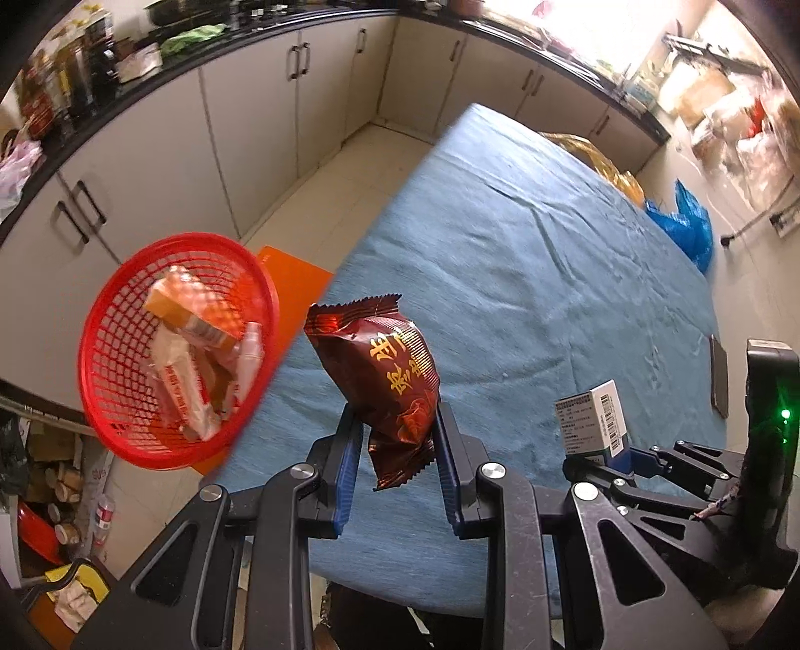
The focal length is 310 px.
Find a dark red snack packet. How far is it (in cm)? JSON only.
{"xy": [385, 370], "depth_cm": 9.8}
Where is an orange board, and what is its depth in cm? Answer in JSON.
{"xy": [295, 273], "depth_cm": 43.8}
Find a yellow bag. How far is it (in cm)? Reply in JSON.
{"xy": [600, 160], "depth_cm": 75.1}
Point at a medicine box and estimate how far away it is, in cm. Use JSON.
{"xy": [595, 418], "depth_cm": 15.3}
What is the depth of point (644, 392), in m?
0.28
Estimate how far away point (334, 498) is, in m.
0.07
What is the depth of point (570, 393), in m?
0.25
